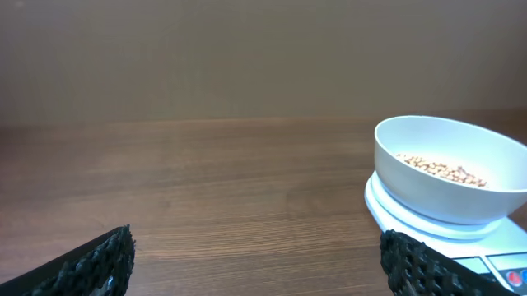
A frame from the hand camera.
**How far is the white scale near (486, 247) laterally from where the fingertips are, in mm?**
right by 233 millimeters

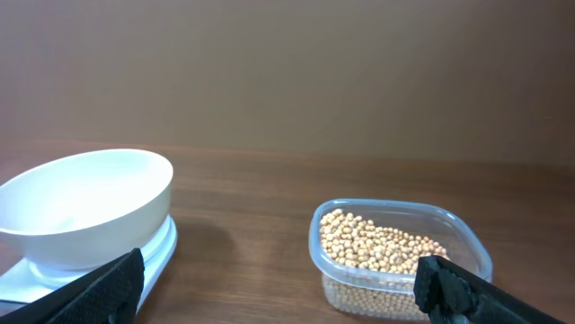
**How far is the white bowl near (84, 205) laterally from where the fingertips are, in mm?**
left by 247 millimeters

